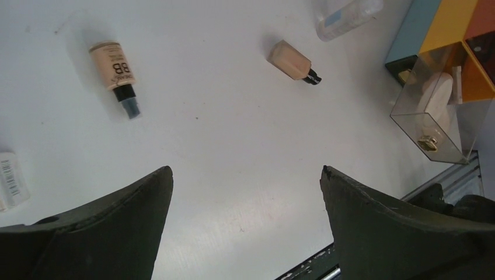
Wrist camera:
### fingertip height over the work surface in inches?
Approx. 9.2 inches.

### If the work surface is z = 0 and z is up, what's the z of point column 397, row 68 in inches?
Approx. 0.9 inches.

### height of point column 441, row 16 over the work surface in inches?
Approx. 3.8 inches.

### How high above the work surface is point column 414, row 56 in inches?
Approx. 2.7 inches.

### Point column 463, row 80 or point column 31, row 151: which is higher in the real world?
Point column 463, row 80.

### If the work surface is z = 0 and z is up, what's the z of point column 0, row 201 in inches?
Approx. 2.1 inches.

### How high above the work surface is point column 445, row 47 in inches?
Approx. 4.8 inches.

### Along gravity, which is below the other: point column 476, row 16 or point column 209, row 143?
Point column 209, row 143.

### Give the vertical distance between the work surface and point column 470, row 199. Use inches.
Approx. 4.5 inches.

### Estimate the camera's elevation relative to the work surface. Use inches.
Approx. 14.6 inches.

